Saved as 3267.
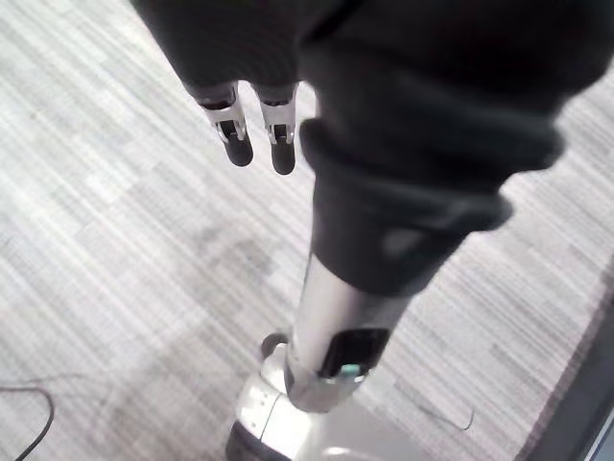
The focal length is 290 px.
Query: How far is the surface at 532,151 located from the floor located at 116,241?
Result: about 64.6 centimeters
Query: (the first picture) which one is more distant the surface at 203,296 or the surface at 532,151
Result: the surface at 203,296
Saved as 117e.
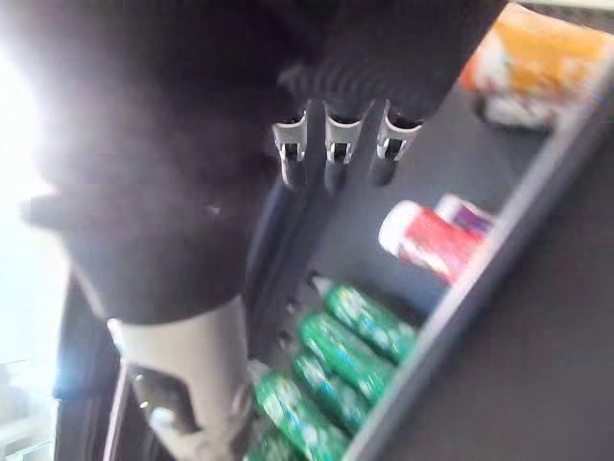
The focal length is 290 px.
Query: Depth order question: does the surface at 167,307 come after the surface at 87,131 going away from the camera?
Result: yes
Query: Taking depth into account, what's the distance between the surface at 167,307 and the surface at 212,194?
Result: about 3.2 centimeters
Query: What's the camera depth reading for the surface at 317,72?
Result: about 6.2 centimeters
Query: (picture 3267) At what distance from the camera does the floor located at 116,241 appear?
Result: about 55.7 centimeters
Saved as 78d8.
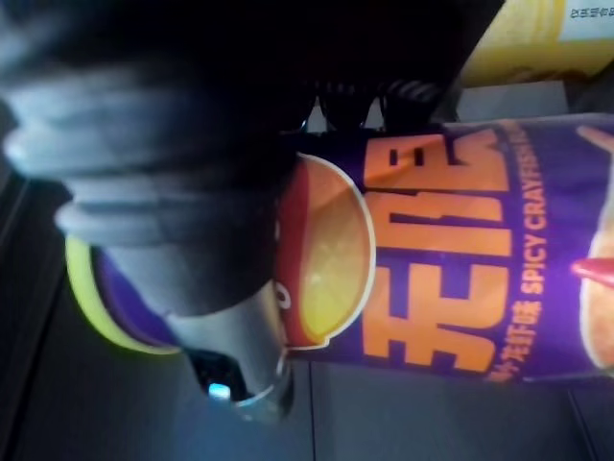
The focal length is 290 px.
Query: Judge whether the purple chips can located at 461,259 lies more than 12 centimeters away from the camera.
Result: no
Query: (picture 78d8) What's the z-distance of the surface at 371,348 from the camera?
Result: about 7.9 centimeters
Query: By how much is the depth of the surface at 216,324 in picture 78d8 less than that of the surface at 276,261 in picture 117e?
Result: 51.5 centimeters
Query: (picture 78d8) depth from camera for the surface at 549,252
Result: about 6.9 centimeters
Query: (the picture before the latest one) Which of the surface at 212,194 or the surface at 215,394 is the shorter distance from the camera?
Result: the surface at 212,194
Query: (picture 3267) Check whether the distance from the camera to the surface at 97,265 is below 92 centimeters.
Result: yes
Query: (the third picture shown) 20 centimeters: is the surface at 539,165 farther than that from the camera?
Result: no
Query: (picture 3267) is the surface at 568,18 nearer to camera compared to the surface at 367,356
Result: yes
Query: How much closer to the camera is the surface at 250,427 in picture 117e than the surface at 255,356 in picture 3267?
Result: 40.1 centimeters
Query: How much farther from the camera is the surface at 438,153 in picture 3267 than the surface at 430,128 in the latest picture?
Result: 2.8 centimeters
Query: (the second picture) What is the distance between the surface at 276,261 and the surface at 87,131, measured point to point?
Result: about 53.5 centimeters
